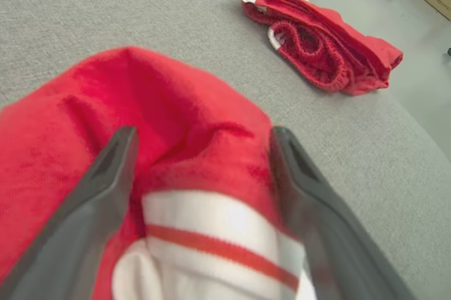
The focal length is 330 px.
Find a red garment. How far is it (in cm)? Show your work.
Location: (345, 60)
Edge pixels: (295, 67), (330, 9)
Size in the image = sqrt((330 - 295)^2 + (67 - 9)^2) = 68 px
Physical size: about 5.9 cm
Distance = focal length * physical size / size in the image = 330 * 5.9 / 68 = 28.6 cm
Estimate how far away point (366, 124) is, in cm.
32.0
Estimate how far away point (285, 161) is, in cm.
9.3
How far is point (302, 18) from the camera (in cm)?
29.4
